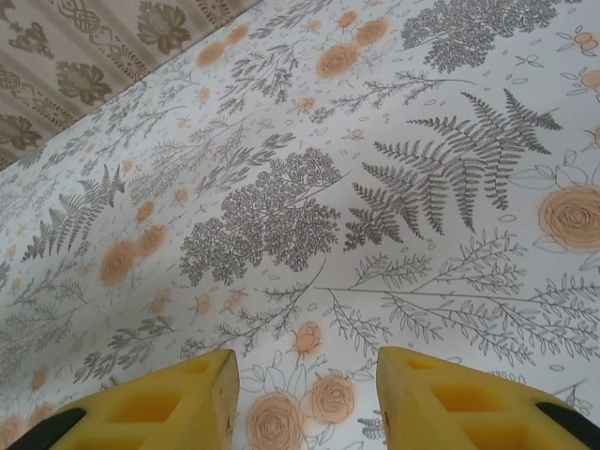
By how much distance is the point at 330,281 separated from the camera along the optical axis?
250 millimetres

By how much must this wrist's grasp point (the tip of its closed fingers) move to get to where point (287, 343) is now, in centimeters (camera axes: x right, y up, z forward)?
(-1.1, -4.3, 15.0)

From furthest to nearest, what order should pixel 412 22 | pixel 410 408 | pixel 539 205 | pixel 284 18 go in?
pixel 284 18
pixel 412 22
pixel 539 205
pixel 410 408

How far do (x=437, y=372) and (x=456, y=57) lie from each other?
28.3 cm

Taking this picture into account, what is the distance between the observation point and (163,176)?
1.234 ft

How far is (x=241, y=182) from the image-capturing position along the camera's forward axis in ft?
1.07

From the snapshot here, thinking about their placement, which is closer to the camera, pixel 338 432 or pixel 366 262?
pixel 338 432

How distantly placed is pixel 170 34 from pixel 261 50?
0.555 ft

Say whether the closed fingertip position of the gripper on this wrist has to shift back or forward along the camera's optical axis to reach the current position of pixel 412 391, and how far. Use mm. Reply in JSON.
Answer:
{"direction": "back", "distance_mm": 26}

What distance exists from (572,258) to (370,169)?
0.450ft

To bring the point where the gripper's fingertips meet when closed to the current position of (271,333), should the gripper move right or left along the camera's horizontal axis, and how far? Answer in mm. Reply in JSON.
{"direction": "left", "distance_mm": 23}

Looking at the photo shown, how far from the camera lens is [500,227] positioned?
0.22 metres

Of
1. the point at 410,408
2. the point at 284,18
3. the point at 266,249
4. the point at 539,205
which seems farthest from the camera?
the point at 284,18

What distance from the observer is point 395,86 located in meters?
0.30

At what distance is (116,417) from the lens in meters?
0.06

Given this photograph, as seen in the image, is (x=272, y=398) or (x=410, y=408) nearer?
(x=410, y=408)

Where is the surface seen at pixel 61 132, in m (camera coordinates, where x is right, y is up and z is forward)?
(-0.374, 0.143, 0.561)

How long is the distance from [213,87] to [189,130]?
5.9cm

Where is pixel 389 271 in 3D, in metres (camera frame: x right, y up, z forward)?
(0.056, -0.030, 0.236)

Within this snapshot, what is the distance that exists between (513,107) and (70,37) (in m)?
0.51

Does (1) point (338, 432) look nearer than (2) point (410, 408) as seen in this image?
No

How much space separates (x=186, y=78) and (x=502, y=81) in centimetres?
34.5

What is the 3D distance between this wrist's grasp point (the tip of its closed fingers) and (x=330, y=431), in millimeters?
144

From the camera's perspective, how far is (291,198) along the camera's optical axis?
0.29 meters

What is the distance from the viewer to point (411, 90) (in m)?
0.29

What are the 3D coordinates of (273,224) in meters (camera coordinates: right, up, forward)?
(-0.023, 0.000, 0.291)

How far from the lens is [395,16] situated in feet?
1.10
